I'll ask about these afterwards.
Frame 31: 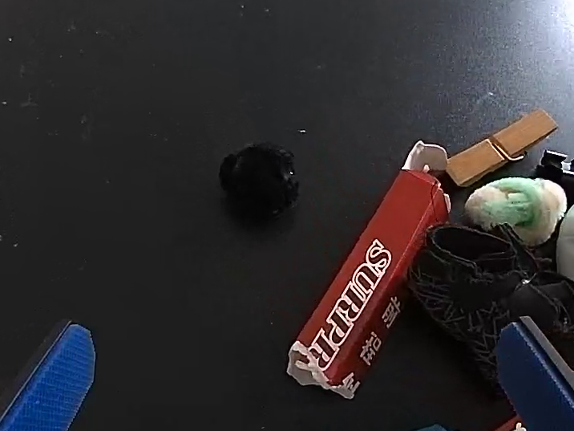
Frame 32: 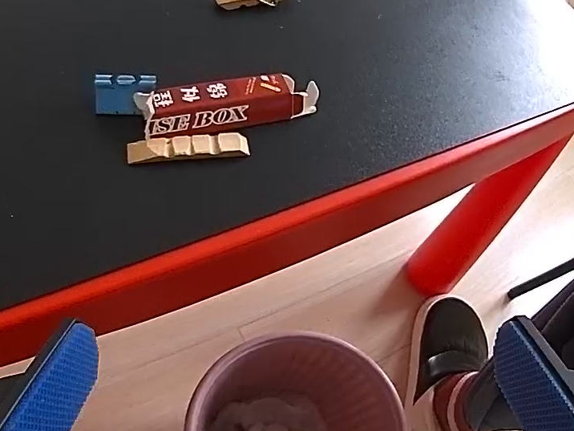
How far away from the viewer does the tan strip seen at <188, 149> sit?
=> Approx. 23.3 centimeters.
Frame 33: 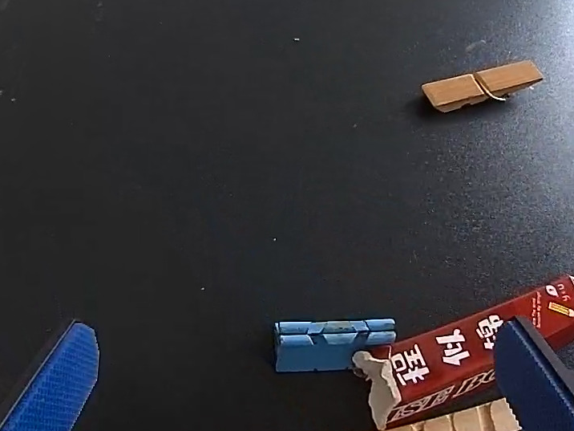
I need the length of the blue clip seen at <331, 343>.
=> Approx. 3.1 centimeters.
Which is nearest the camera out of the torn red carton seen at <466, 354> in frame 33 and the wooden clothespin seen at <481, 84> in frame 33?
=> The torn red carton.
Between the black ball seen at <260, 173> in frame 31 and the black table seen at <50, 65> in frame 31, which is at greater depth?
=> The black table.
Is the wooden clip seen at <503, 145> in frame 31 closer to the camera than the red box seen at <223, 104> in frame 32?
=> Yep.
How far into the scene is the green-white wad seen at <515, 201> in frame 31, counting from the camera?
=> Approx. 16.3 centimeters.
